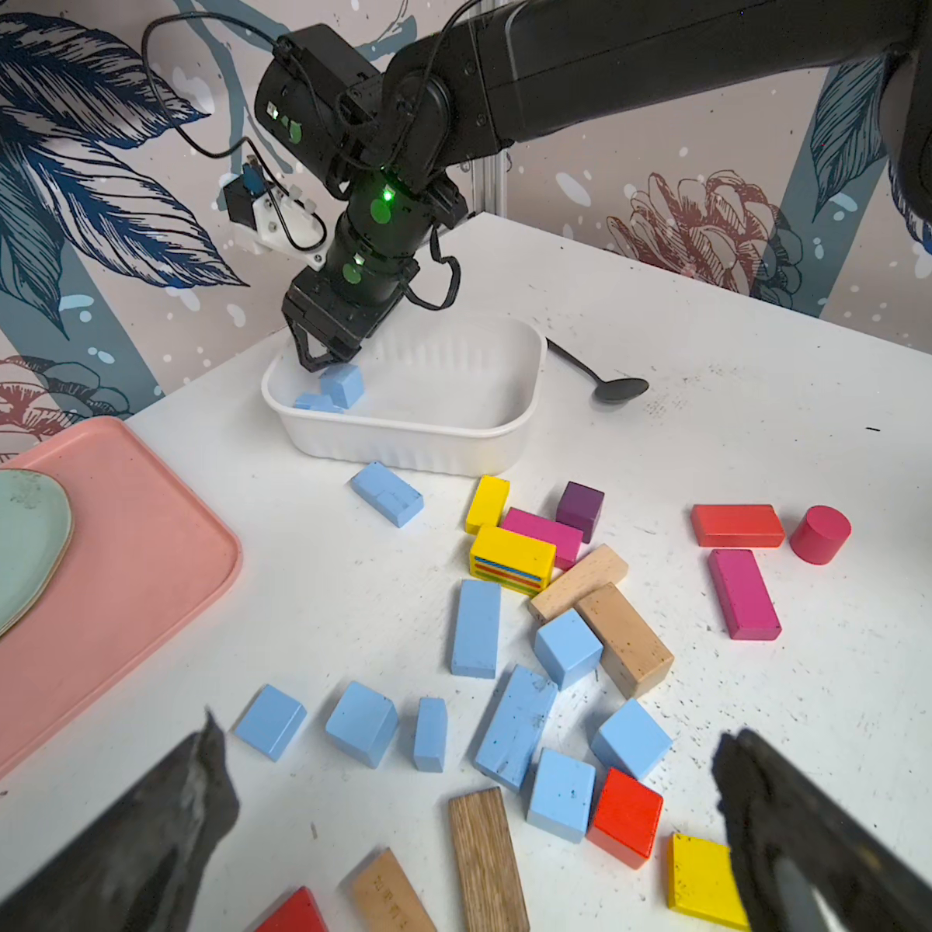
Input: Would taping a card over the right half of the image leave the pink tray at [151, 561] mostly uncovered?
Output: yes
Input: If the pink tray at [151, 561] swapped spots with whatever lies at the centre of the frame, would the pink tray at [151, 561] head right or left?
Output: right
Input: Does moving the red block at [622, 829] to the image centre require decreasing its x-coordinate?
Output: yes
